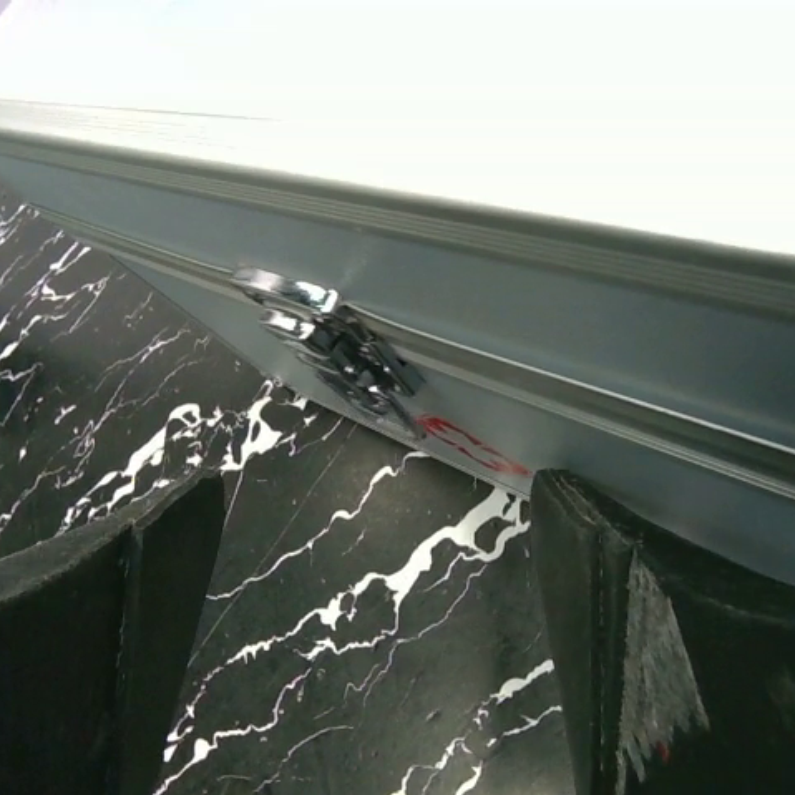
The forward offset of the chrome latch at [307, 316] from the gripper's fingertips along the tool axis is 1.3 cm.
In this image, the chrome latch at [307, 316] sits on the gripper's left.
